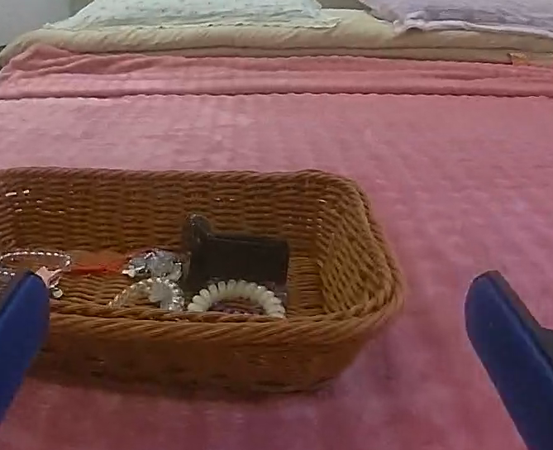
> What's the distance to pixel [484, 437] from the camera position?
roughly 21.4 centimeters
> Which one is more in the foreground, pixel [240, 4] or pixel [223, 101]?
pixel [223, 101]
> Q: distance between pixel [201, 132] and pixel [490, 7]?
roughly 92.8 centimeters
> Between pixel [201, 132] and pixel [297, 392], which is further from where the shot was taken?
pixel [201, 132]
